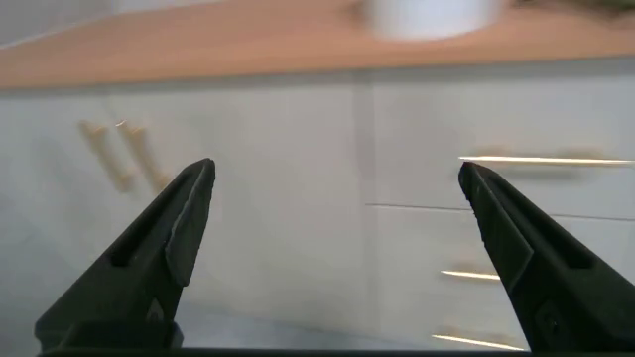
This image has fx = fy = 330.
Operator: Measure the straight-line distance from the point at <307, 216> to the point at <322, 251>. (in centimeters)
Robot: 9.3 cm
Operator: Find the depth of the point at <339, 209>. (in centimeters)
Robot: 52.8 cm
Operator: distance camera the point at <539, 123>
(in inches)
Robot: 14.7 in
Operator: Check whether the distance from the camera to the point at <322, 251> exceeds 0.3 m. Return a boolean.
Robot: True
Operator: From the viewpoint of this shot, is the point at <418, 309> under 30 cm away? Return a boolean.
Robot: False
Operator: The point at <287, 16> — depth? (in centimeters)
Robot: 59.1 cm
